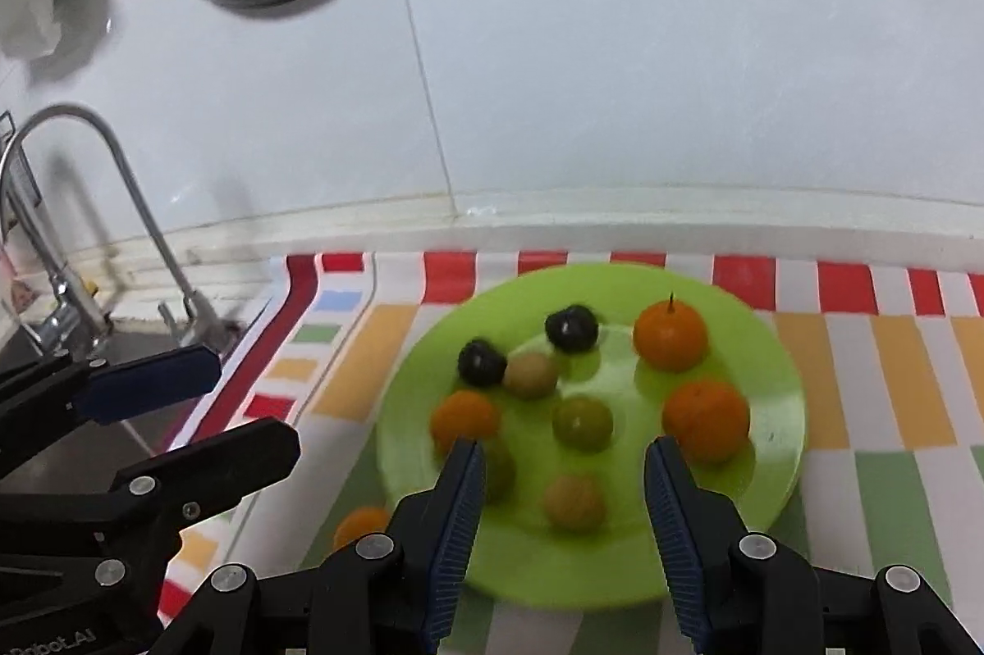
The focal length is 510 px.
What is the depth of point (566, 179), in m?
0.333
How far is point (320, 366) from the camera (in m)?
0.318
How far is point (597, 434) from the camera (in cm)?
23.5
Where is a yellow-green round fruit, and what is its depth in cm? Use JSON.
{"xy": [573, 502], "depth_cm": 20.0}
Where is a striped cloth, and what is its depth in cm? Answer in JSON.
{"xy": [983, 438], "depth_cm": 20.8}
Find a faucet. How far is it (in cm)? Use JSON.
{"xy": [203, 327], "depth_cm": 34.3}
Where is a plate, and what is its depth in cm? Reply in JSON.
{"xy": [532, 564], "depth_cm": 19.2}
